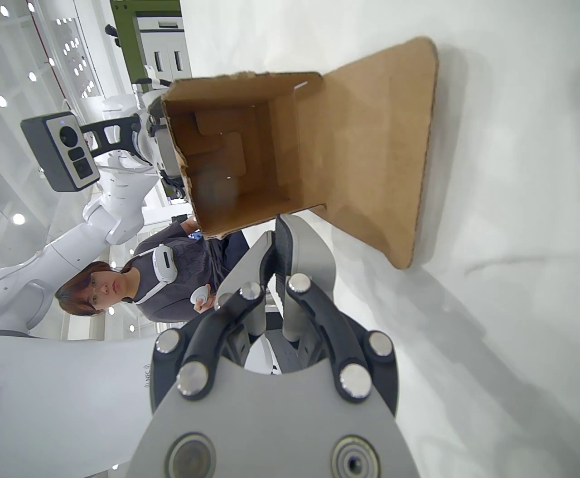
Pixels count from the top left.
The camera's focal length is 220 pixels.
### Say whether point (368, 95) sits closer to the lens than point (400, 360) does. Reply YES or NO.
YES

### distance from camera to point (79, 379)? Measure in centimetres. Round it. Don't use digits.
thirty-two centimetres

### Range to point (438, 391)? Measure in centimetres. Round it. Don't use digits.
nine centimetres

